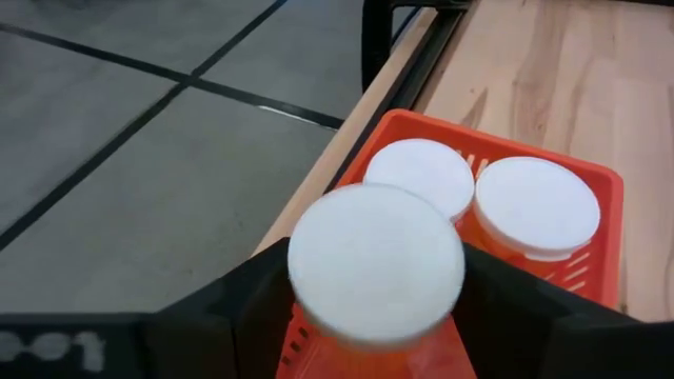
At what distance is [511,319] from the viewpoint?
0.221ft

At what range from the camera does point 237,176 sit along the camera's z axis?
132.3cm

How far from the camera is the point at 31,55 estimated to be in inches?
77.66

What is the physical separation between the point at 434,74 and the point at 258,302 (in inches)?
10.84

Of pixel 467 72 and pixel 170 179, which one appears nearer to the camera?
pixel 467 72

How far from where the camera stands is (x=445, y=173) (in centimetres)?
14.0

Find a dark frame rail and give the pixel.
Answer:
(390, 42)

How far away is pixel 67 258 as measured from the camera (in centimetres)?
115.3

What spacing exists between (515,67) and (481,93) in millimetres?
48

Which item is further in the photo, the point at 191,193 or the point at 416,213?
the point at 191,193

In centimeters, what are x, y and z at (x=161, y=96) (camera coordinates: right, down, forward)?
(-87.3, -47.9, 166.2)

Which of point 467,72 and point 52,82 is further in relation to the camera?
point 52,82

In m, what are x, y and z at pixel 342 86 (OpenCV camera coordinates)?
(0.015, -0.508, 1.616)

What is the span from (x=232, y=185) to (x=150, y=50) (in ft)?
3.991

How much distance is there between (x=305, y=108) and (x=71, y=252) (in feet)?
3.419

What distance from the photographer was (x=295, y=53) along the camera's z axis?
71.41 inches

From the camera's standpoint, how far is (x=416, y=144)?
150 mm

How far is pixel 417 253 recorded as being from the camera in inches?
3.32
